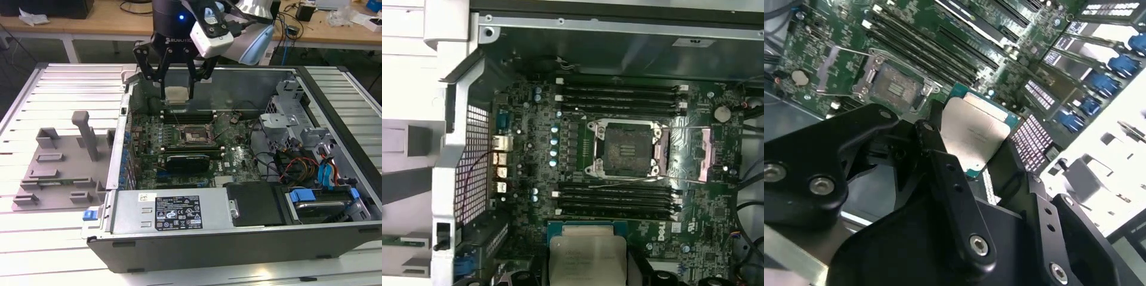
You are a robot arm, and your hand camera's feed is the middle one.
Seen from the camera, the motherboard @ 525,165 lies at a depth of 0.339 m.
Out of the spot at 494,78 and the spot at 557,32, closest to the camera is the spot at 557,32.
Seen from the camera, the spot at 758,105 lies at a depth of 0.353 m.
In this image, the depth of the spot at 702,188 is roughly 0.337 m.
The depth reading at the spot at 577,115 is 0.339 m.
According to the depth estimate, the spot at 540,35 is 0.208 m from the camera.
